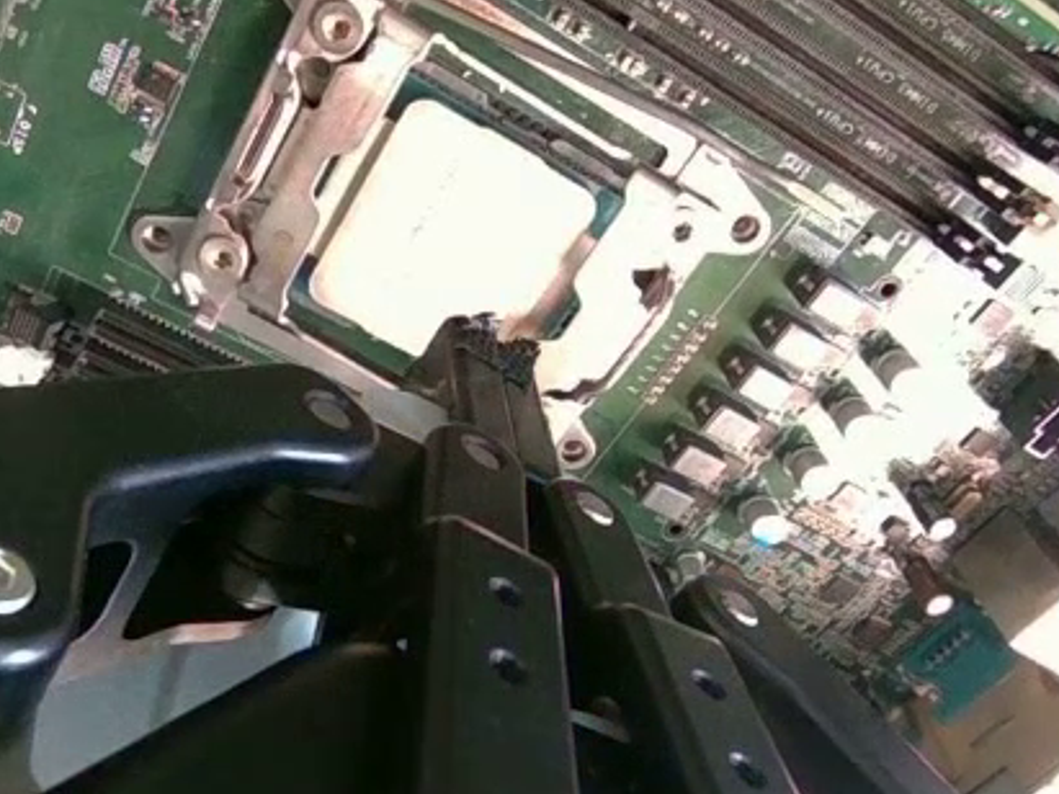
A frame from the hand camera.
Is the chip narrow enough for a parallel gripper with a 8.7 centimeters stroke?
Yep
To place the cover @ (x=343, y=125) at the horizontal centre of the image, should we move it left or right?
Right
